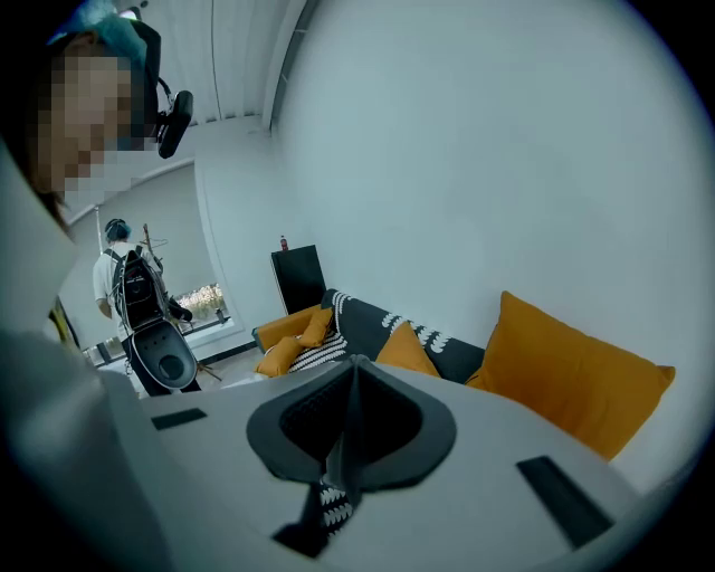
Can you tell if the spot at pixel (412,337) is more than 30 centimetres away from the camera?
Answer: yes
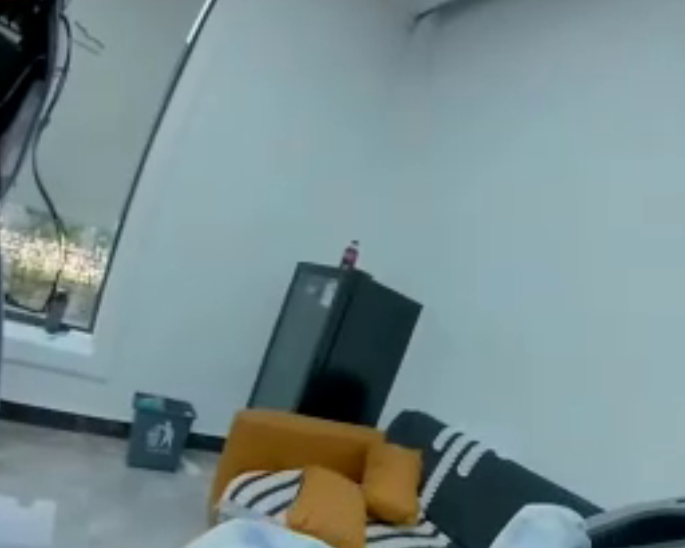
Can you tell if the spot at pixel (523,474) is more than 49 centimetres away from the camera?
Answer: yes
